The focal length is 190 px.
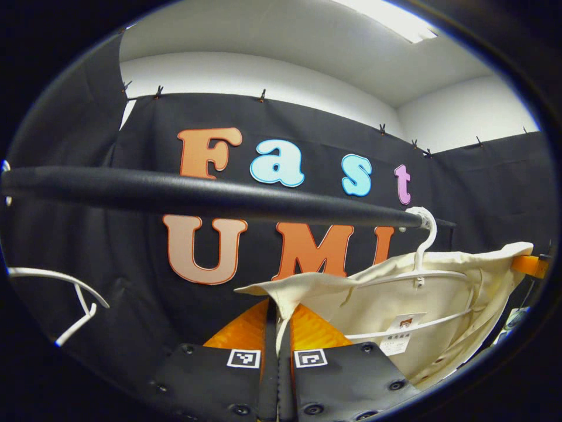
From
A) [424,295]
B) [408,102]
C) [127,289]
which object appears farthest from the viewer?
[408,102]

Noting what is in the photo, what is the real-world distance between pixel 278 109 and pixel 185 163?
54.7cm

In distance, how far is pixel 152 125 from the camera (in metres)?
0.61

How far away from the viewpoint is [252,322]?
102 mm

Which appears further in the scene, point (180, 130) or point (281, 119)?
point (281, 119)

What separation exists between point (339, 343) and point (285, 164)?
0.74 metres

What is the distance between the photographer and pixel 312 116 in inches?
33.82

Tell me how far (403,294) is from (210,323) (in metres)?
0.73

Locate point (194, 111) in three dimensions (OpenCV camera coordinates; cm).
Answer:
(-40.0, -52.4, 68.5)

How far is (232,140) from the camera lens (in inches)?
27.94

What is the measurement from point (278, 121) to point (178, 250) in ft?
2.55

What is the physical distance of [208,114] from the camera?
70.3 cm

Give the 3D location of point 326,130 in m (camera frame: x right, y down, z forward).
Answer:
(0.233, -0.465, 0.852)

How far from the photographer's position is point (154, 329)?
518 millimetres

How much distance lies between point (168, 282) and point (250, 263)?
338 mm

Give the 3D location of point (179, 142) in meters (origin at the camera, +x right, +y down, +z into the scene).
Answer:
(-0.417, -0.321, 0.643)

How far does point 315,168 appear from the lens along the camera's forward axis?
2.584 feet

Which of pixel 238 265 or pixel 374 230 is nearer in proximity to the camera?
pixel 238 265

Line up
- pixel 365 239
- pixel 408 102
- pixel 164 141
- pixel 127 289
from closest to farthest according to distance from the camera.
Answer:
pixel 127 289 → pixel 164 141 → pixel 365 239 → pixel 408 102

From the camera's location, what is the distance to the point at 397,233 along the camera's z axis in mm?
836

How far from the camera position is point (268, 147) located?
0.75 m

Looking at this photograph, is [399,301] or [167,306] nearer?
[399,301]

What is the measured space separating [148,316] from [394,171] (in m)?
1.49
